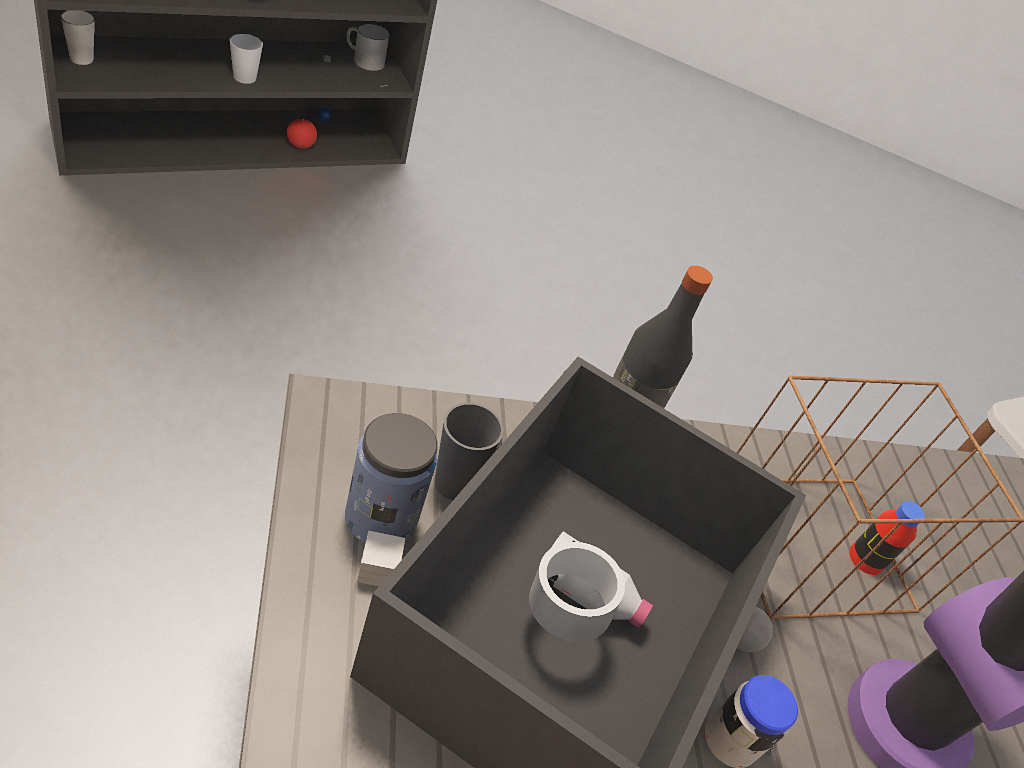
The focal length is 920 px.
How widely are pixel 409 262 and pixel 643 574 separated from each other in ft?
4.791

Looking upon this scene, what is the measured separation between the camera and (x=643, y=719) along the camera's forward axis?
0.979 m

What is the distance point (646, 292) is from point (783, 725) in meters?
1.755

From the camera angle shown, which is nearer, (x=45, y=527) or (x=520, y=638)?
(x=520, y=638)

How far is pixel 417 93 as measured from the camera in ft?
8.238

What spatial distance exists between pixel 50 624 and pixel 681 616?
108.9 centimetres

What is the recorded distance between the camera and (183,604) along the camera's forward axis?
163.0 centimetres

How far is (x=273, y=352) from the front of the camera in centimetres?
207.2

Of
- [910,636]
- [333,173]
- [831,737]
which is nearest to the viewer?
[831,737]

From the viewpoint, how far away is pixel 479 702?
824 millimetres

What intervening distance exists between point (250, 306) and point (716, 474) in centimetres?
140.6

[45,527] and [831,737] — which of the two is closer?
[831,737]

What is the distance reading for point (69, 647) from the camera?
153.2 cm

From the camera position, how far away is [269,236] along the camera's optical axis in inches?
91.56

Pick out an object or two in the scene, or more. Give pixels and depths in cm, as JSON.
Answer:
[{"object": "jar", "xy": [391, 476], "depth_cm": 94.6}, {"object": "bottle", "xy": [891, 544], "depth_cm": 114.8}]

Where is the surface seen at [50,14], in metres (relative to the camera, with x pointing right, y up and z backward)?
(-1.116, 0.893, -2.231)

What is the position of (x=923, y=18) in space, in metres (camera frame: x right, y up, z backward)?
(1.416, 1.258, -3.175)

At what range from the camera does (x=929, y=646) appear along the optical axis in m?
1.142
